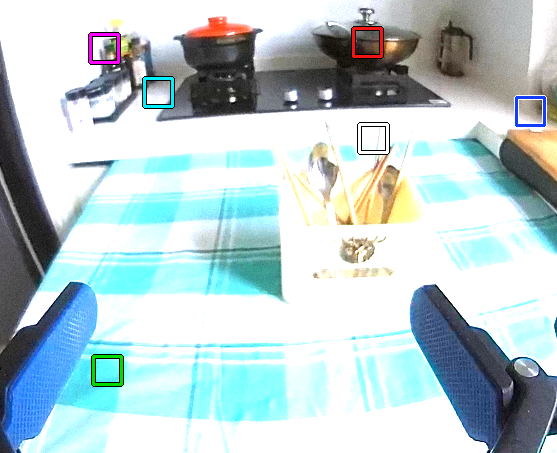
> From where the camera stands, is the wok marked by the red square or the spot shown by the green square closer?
The spot shown by the green square.
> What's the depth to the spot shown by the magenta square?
102.5 cm.
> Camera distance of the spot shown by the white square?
80.8 cm.
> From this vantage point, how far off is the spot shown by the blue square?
84.3 cm.
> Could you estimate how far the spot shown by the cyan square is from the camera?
107.3 cm.
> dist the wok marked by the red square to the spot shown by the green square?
89.0 cm.
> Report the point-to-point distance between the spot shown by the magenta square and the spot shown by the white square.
89.4 cm.
